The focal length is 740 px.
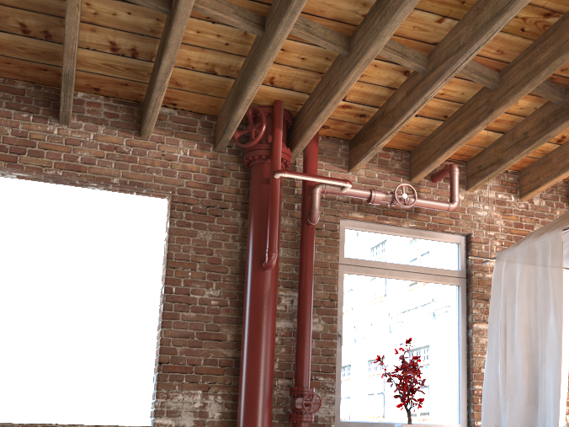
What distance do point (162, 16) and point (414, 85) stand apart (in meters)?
1.79

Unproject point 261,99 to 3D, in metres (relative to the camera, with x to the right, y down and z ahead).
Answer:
(-0.18, -0.88, 5.96)

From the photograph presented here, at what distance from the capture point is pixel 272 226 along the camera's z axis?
18.5 feet

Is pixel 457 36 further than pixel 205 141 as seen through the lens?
No

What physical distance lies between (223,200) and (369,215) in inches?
50.5

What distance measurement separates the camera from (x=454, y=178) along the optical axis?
634 cm

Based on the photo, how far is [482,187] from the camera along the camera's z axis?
22.5 feet

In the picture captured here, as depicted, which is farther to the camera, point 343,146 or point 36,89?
point 343,146

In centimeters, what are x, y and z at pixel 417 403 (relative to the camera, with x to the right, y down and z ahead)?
(107, 153, 581)

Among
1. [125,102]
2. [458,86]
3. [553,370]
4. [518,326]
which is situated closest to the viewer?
[553,370]

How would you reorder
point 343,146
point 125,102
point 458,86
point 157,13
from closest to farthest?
1. point 157,13
2. point 458,86
3. point 125,102
4. point 343,146

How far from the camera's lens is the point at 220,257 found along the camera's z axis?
595 cm

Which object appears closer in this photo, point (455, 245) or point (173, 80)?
point (173, 80)

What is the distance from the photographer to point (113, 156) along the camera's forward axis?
5925mm

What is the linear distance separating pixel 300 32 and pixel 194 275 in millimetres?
2055

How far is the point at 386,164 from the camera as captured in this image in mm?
6627

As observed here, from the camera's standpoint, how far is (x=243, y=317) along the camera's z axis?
566 centimetres

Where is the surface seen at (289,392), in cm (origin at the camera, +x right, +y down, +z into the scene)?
(4, 137, 559)

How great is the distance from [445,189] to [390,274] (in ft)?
3.22

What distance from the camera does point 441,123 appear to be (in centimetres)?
618

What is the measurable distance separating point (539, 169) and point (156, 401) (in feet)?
12.9

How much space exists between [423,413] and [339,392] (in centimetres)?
81

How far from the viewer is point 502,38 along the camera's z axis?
5.01 metres
